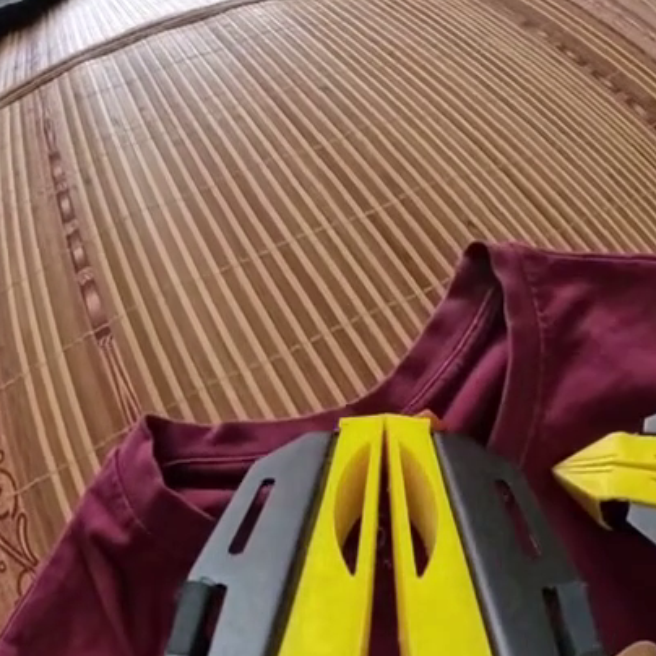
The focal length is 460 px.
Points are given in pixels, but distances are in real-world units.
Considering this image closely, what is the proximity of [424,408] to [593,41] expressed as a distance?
47.2 centimetres

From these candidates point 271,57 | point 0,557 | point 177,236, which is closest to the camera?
point 0,557

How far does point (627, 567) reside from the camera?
0.568 ft

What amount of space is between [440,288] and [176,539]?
0.190 meters

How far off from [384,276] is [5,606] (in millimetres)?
273

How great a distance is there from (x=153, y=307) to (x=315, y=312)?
93 millimetres

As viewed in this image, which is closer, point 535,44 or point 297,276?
point 297,276

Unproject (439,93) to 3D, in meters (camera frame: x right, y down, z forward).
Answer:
(0.086, -0.196, 0.350)

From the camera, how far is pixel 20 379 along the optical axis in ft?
0.775

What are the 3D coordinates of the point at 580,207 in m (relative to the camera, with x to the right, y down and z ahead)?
(0.173, -0.091, 0.288)

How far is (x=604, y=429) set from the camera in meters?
0.206

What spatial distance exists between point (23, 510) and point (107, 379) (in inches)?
3.32

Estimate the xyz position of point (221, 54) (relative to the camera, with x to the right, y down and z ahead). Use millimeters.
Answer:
(-101, -256, 390)

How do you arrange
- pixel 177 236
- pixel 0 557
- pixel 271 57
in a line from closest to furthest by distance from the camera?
pixel 0 557
pixel 177 236
pixel 271 57

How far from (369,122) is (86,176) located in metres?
0.211

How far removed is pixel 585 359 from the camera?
22.5cm

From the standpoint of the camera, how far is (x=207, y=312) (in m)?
0.251

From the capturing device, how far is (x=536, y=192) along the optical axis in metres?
0.294

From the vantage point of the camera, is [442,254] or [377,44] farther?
[377,44]

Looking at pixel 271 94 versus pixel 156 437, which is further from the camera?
pixel 271 94

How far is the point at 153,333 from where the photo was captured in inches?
9.68

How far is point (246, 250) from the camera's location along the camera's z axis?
271 mm

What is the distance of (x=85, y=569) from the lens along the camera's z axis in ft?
0.597
